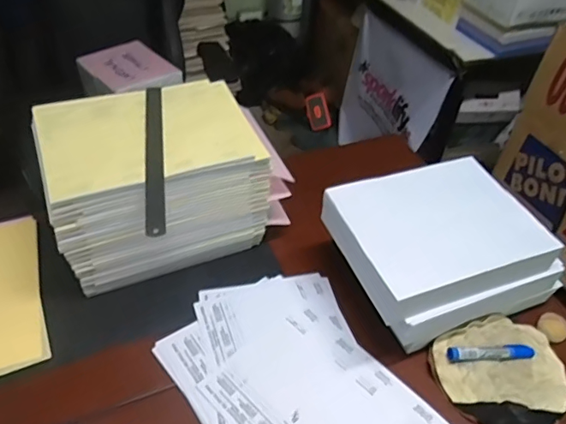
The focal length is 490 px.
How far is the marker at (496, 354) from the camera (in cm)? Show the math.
Edge pixels: (446, 355), (535, 351)
Physical span across the line of sight ≈ 13.1 cm
Span in the image = √((535 - 446)² + (355 - 351)²) = 89 px
Distance = focal length × physical span / span in the image = 490 × 13.1 / 89 = 72.1 cm
